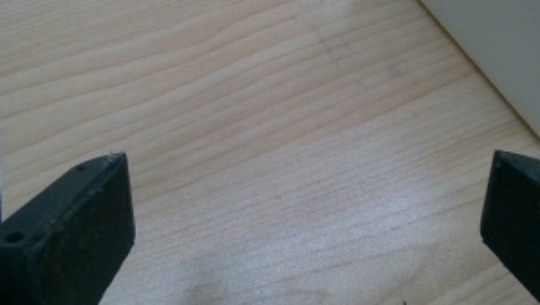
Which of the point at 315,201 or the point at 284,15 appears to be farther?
the point at 284,15

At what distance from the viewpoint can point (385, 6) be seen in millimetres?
187

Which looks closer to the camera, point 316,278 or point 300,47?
point 316,278

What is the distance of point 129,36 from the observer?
0.595 ft

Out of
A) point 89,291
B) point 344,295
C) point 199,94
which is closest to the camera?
point 89,291

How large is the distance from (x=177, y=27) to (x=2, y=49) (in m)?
0.083

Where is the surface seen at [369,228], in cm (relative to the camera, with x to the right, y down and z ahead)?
(3.5, 2.6, 13.7)

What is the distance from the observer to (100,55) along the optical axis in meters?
0.177

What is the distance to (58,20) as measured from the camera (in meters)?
0.188

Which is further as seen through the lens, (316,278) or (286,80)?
(286,80)

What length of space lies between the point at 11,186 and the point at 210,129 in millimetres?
79

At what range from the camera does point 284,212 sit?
0.462 ft

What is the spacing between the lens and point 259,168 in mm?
149

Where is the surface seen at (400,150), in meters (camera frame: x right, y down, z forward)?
(0.050, -0.001, 0.151)

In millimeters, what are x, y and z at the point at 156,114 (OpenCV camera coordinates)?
(-47, -16, 161)

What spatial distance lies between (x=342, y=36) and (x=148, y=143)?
98mm

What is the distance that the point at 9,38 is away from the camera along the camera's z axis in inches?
7.20

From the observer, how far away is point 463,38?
168 millimetres

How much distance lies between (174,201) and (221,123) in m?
0.037

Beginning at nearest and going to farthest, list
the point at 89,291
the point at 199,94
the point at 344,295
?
the point at 89,291 < the point at 344,295 < the point at 199,94

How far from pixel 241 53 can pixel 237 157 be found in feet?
0.173

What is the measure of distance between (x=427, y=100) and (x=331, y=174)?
5.3 centimetres

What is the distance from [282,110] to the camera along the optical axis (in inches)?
6.32
